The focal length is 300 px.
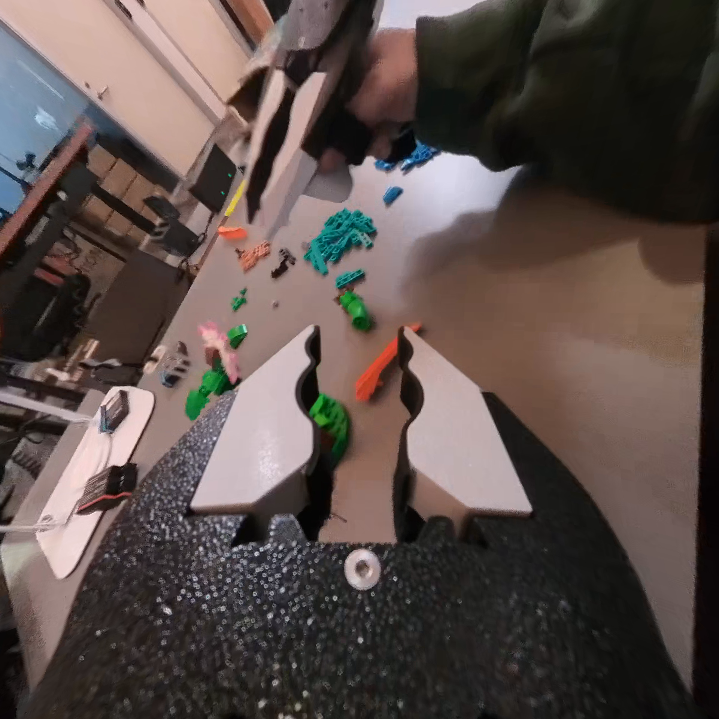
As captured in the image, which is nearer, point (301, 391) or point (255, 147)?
point (301, 391)

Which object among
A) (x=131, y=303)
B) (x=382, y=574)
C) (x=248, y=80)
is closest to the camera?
(x=382, y=574)

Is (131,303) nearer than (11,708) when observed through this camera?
No

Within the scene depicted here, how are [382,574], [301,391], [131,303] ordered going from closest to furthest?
[382,574] < [301,391] < [131,303]

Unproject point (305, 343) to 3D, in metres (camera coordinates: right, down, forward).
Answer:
(-0.021, -0.006, 0.118)

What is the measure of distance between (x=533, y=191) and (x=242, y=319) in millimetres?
326

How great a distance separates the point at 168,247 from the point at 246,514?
63.0cm

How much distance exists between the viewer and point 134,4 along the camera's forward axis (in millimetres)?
3029

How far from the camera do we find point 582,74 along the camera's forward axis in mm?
164

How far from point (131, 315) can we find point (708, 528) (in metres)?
0.70

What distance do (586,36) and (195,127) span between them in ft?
15.99

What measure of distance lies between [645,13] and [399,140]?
148 mm

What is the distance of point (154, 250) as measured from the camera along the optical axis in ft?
10.05

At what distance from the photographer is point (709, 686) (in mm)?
110

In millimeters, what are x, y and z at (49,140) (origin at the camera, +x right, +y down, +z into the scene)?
(-2846, -2011, 2767)

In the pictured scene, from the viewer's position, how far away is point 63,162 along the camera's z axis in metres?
1.22

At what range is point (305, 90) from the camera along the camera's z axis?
184 millimetres

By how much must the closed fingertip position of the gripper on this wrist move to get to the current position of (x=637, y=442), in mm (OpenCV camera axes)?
(135, 55, -6)

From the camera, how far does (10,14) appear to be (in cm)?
247.1

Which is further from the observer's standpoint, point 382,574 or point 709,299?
point 709,299

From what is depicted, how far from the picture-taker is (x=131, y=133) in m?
3.11

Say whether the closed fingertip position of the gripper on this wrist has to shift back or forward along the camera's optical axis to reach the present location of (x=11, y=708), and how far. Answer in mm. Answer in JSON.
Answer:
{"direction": "forward", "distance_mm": 169}

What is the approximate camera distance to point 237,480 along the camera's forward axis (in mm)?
67

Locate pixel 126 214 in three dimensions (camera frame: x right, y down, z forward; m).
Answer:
(-1.324, -0.825, 1.710)

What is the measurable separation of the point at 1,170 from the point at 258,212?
246.8 centimetres

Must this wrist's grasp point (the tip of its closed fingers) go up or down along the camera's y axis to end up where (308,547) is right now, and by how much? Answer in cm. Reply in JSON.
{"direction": "down", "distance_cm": 4.8}

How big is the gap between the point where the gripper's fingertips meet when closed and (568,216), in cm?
17.8
